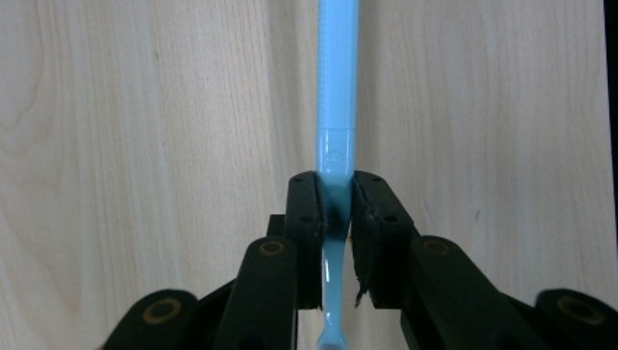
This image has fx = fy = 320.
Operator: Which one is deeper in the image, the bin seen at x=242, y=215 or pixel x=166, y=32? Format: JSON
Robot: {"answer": null}
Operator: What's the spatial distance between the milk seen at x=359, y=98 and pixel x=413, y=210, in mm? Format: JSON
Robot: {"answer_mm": null}
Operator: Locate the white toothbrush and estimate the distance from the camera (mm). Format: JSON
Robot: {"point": null, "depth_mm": null}
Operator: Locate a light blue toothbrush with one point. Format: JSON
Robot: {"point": [335, 95]}
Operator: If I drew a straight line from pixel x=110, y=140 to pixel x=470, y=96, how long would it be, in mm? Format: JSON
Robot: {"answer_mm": 159}
